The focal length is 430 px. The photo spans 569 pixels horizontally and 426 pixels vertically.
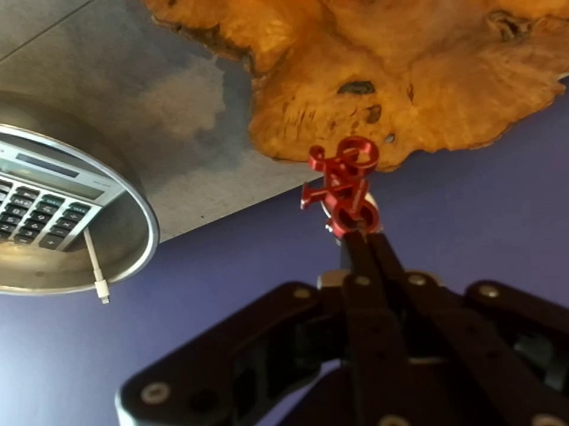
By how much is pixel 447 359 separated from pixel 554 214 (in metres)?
0.310

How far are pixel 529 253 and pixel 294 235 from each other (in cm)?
20.4

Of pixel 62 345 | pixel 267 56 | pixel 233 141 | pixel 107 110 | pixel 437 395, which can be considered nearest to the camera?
pixel 437 395

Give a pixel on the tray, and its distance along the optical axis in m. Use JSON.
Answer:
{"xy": [438, 112], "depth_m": 0.317}

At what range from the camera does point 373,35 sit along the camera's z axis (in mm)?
283

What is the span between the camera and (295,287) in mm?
121

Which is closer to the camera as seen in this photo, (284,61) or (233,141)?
(284,61)

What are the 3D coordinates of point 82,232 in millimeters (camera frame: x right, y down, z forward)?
(-173, 17, 374)

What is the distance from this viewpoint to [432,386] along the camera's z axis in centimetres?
8.8

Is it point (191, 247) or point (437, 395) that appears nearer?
point (437, 395)

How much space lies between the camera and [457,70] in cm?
30.3

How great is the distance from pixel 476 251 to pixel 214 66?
0.254 metres

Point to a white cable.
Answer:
[94, 266]

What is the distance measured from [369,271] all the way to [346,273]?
0.014 m

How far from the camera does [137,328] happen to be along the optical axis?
1.553 ft

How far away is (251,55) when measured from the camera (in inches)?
9.72

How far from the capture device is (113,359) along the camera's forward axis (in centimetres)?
47.3

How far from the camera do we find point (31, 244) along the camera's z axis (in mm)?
371

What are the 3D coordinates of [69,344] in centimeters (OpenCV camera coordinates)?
(-25.1, 15.3, 50.7)
